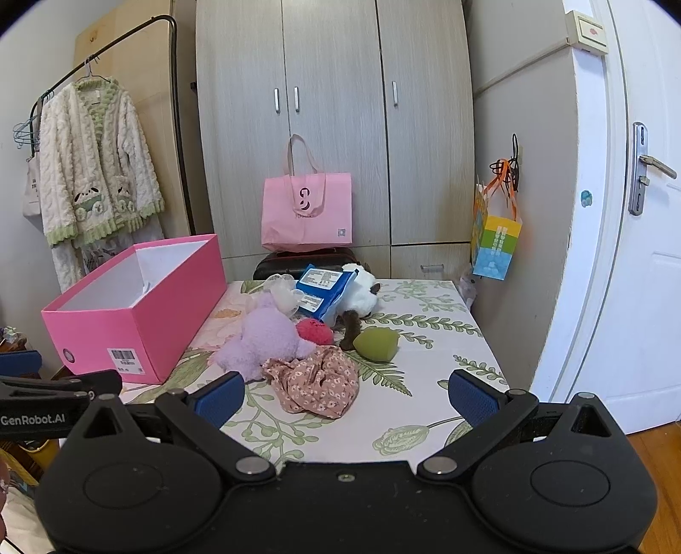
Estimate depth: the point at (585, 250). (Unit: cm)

The picture puts the point at (585, 250) at a depth of 55.2 cm.

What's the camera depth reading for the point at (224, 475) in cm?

Along the camera's viewing axis, the point at (224, 475) is 5.4 cm out.

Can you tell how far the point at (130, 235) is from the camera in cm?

Relative to the camera, the point at (130, 235) sits at a depth of 114.1 cm.

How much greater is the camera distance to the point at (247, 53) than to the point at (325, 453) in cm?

Seen from the camera, the point at (247, 53) lies further off than the point at (325, 453) by about 60.0 cm.

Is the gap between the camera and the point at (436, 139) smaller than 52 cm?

no

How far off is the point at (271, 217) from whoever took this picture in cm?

In this image, the depth of the point at (271, 217) is roughly 104.9 cm.

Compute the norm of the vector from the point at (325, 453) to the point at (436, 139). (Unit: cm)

The straight-line distance between the point at (325, 453) and the point at (436, 139) is 113.1 cm.

